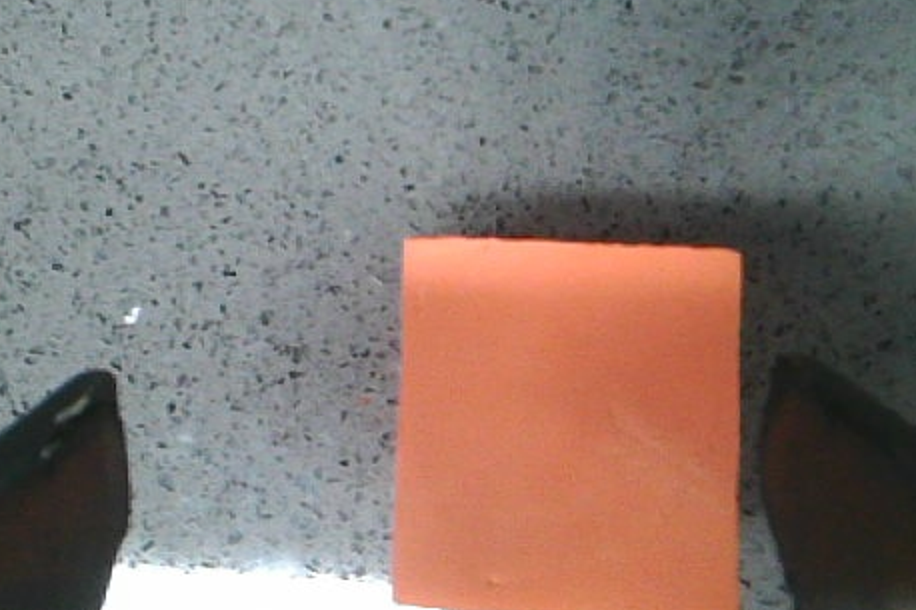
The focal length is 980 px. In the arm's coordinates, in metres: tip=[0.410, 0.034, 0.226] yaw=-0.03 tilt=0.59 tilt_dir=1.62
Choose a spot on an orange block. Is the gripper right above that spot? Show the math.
Orange block: at (571, 407)
Spot straight below the gripper: (482, 427)
Gap right in the image ≈ 0.015 m
Gap up in the image ≈ 0.003 m
Image right, in the arm's axes = (cos(yaw), sin(yaw)) = (cos(-0.03), sin(-0.03)) = (1.000, -0.030)
Image up, in the arm's axes = (-sin(yaw), cos(yaw)) = (0.030, 1.000)
Move = gap right × image right + gap up × image up = 0.015 × (1.000, -0.030) + 0.003 × (0.030, 1.000) = (0.015, 0.003) m
New position = tip + move = (0.410, 0.034) + (0.015, 0.003) = (0.425, 0.037) m
Distance to move = √(0.015² + 0.003²) = 0.015 m
Lined up (within 0.02 m)? 0.015 < 0.02, so yes
